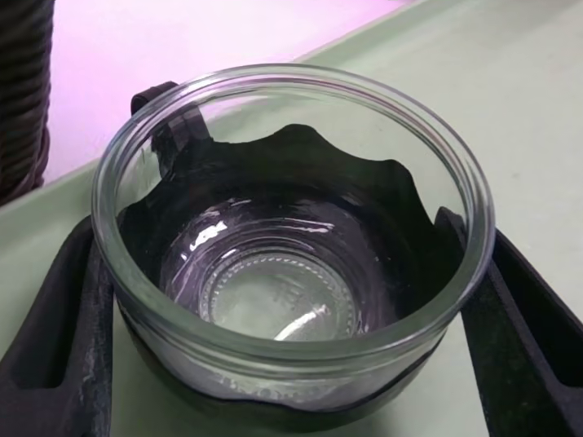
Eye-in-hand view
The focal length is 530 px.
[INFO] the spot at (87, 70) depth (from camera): 25.1 centimetres
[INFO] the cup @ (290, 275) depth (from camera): 14.3 centimetres
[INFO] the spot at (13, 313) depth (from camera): 15.0 centimetres
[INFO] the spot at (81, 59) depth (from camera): 25.6 centimetres
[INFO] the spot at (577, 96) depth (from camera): 25.1 centimetres
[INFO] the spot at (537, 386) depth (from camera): 8.5 centimetres
